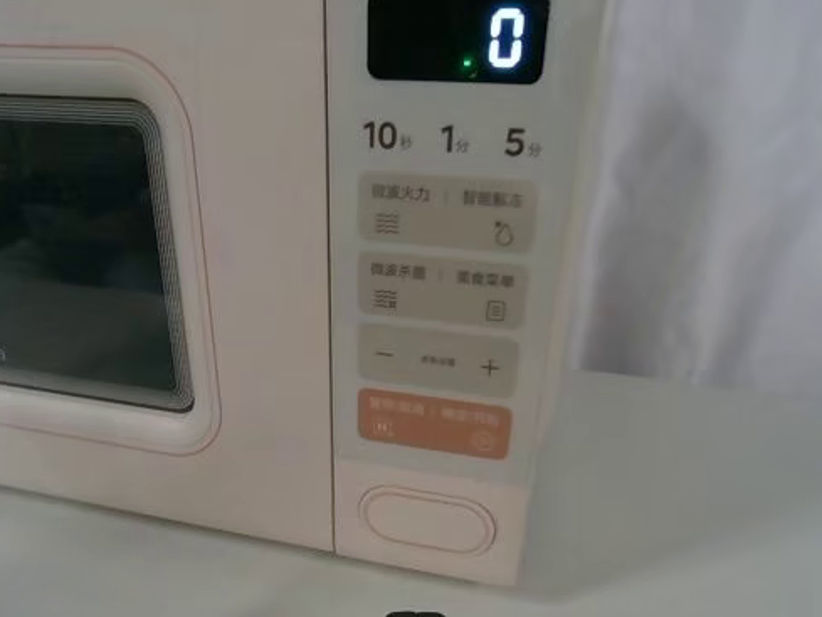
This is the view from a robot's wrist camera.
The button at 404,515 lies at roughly 27.5 centimetres from the camera.
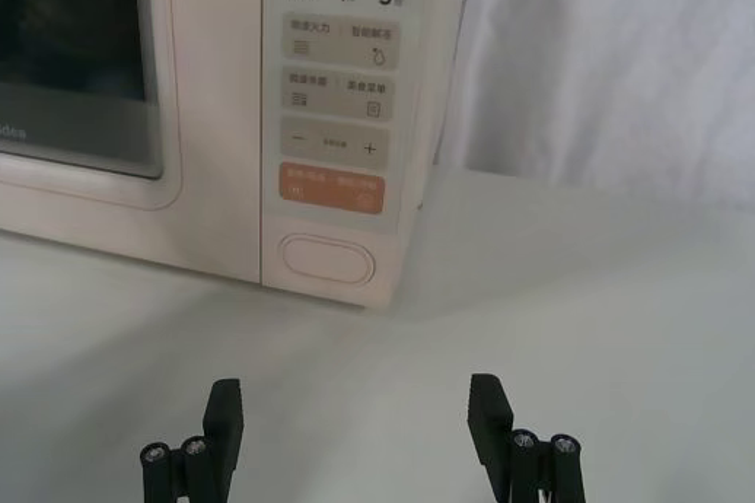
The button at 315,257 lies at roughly 33.6 centimetres from the camera.
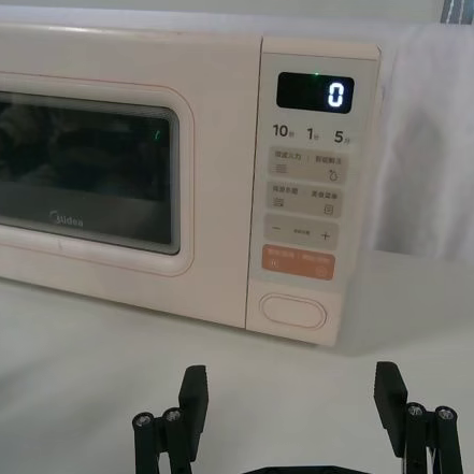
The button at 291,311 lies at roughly 35.8 centimetres from the camera.
